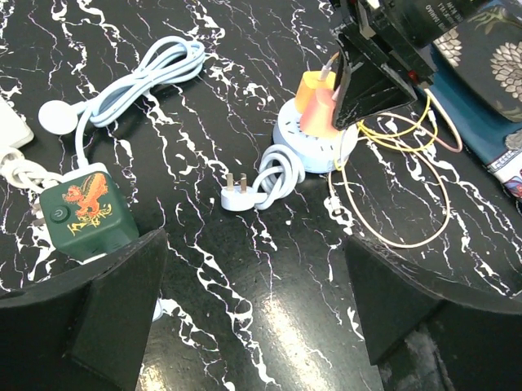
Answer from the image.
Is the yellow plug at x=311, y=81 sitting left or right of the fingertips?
Should be right.
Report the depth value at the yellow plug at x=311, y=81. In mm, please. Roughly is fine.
Looks like 355 millimeters.
